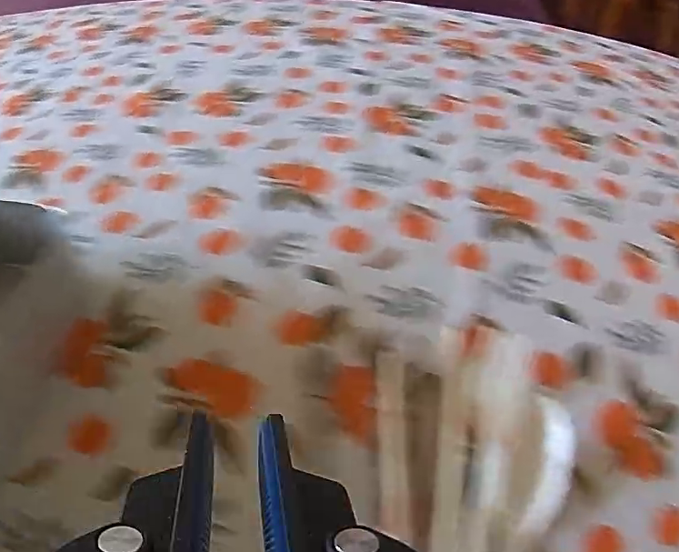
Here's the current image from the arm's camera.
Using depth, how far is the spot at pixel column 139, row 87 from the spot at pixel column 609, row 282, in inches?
16.0
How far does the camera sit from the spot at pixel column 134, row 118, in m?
0.419
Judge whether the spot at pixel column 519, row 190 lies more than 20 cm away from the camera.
Yes
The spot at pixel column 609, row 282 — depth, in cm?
30.9
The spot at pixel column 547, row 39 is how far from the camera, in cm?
55.3
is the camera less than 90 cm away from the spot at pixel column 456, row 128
Yes
